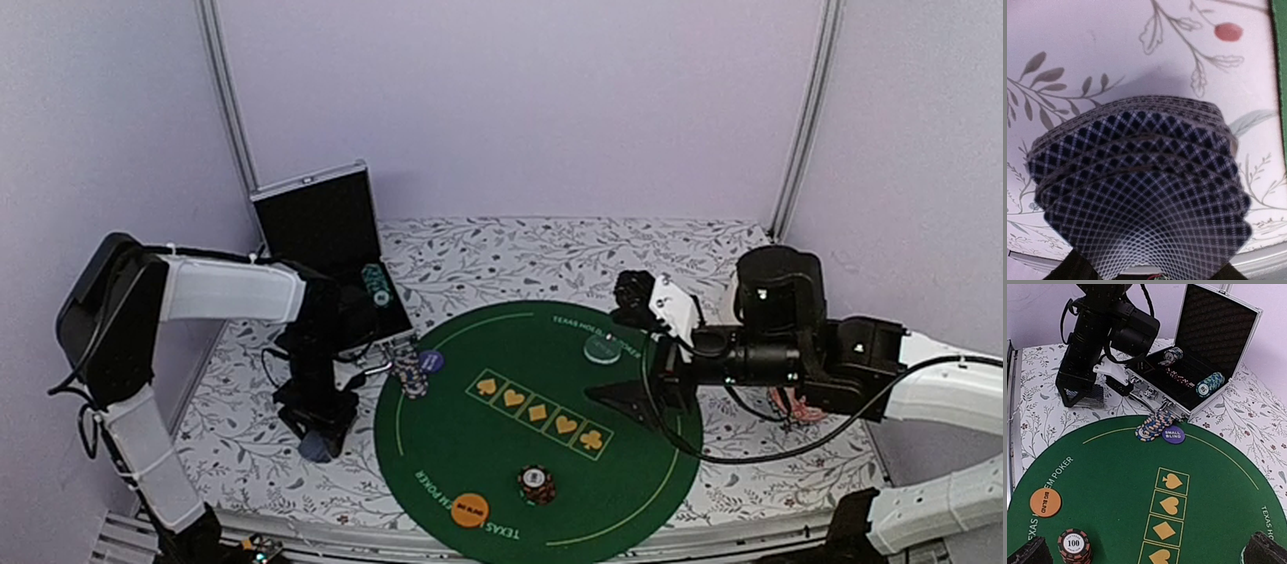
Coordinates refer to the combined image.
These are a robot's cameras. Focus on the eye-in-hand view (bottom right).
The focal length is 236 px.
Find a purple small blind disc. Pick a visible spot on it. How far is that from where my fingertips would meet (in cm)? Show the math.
Where the fingertips would meet: at (1147, 550), depth ≈ 9.3 cm
Purple small blind disc: at (1173, 434), depth ≈ 45.9 cm
Forward = object depth - fingertip depth = 45.9 - 9.3 = 36.6 cm
Right of the fingertips ≈ 5.4 cm
Down from the fingertips ≈ -4.3 cm
Straight-line distance = √(forward² + right² + down²) = √(36.6² + 5.4² + (-4.3)²) = 37.2 cm
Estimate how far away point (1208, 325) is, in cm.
54.3
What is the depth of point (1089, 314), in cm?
30.7
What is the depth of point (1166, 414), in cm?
47.4
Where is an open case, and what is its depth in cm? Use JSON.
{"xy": [1213, 327], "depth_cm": 53.6}
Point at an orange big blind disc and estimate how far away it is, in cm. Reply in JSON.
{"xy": [1045, 502], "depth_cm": 32.0}
